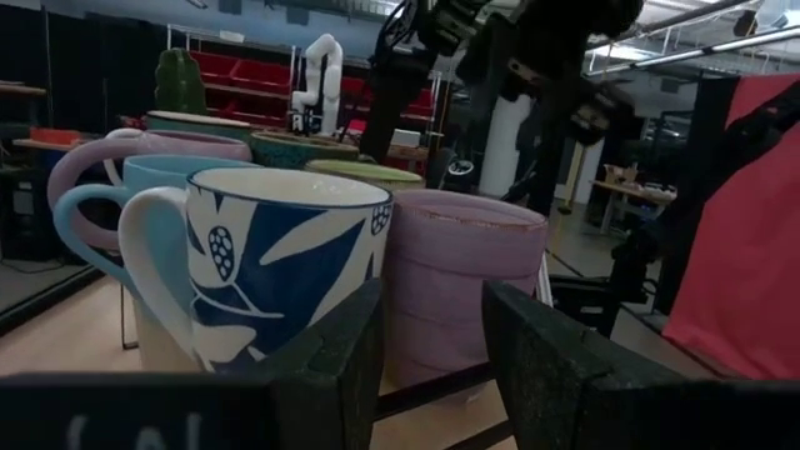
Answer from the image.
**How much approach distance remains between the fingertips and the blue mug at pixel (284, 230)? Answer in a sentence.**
The blue mug at pixel (284, 230) is 3.3 cm ahead.

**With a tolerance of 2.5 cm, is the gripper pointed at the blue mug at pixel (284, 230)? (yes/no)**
No

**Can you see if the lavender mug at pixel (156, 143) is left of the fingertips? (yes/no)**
Yes

